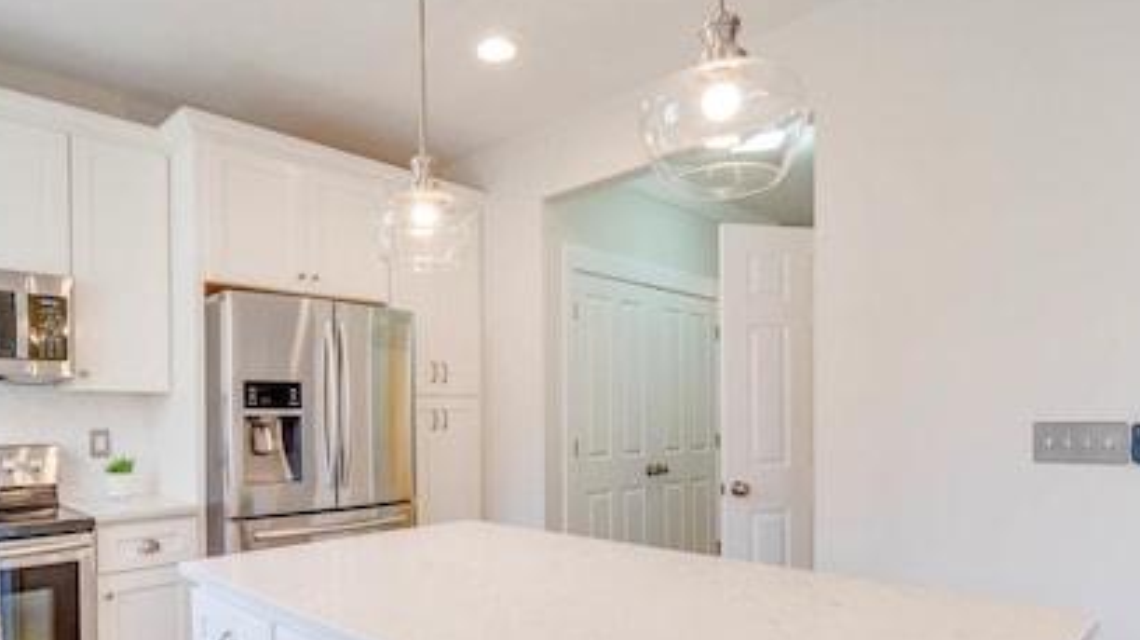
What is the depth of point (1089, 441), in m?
2.104
